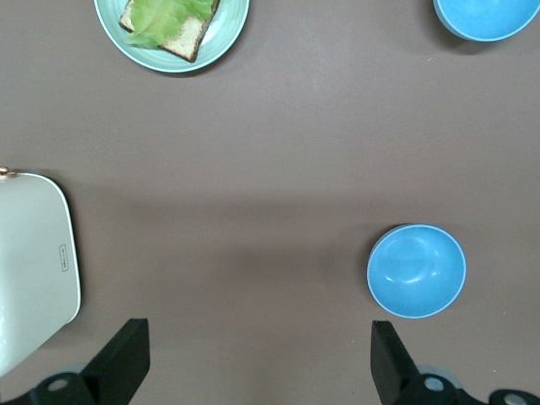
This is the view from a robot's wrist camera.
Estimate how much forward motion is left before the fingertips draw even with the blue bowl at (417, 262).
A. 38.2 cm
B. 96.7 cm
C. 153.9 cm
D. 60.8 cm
A
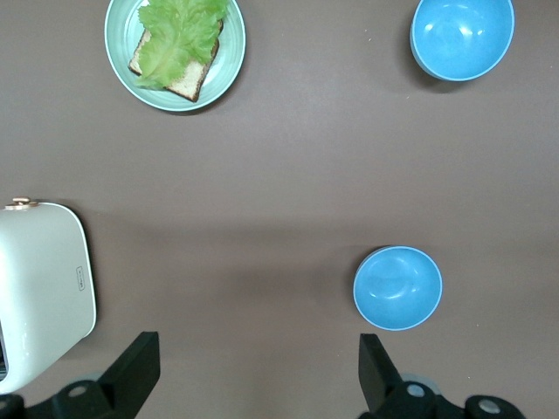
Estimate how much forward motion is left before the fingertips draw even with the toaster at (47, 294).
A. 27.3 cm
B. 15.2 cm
A
